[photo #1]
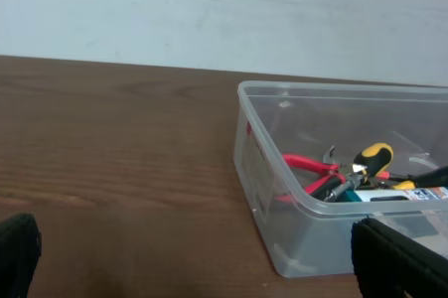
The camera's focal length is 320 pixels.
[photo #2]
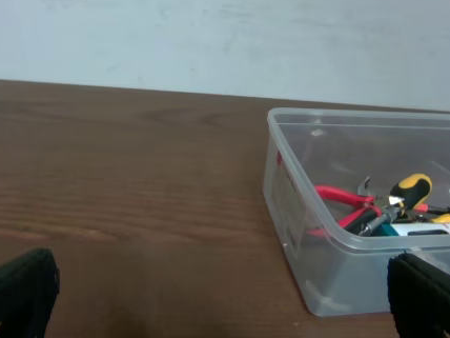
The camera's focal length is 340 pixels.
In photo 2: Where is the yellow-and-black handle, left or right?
Right
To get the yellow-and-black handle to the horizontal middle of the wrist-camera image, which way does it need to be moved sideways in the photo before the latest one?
Left
